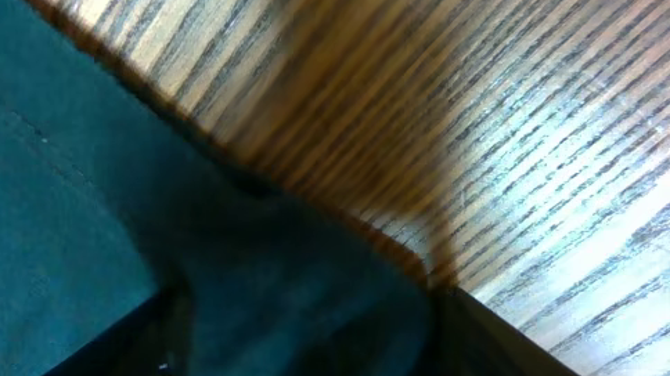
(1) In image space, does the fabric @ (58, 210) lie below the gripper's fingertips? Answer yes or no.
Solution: No.
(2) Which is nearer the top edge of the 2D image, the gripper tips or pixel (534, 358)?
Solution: The gripper tips.
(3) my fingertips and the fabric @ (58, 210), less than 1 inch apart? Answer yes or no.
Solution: No.
